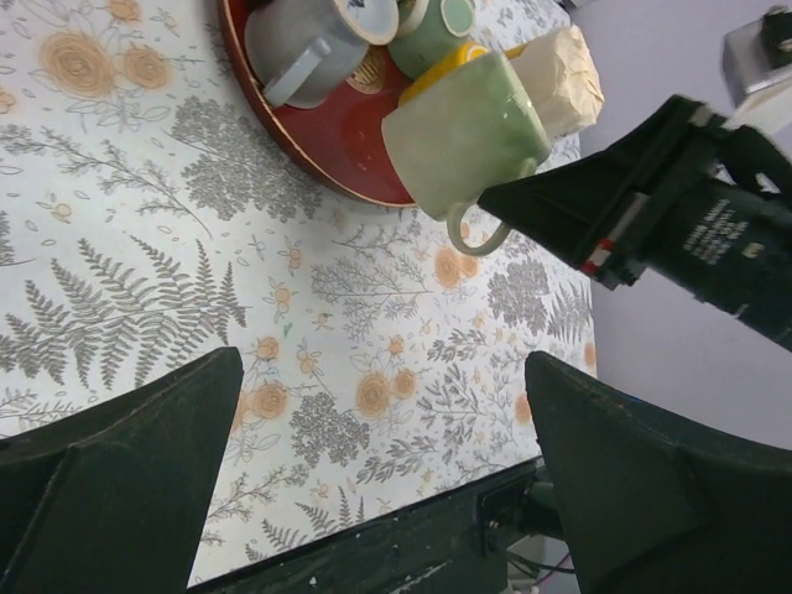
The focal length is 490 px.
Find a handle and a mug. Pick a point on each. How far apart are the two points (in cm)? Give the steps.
Handle: pixel (285, 86), depth ~ 35.0 cm
Mug: pixel (468, 136), depth ~ 29.7 cm
Gap in the image plane ~ 13.5 cm
Depth gap = 35.0 - 29.7 = 5.3 cm
Distance = sqrt(gap in the image plane**2 + depth gap**2) = sqrt(13.5**2 + 5.3**2) = 14.5 cm
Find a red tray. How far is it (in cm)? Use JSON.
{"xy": [334, 139], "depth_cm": 43.1}
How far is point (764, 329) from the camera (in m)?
0.232
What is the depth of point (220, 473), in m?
0.339
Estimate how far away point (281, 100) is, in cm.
36.0
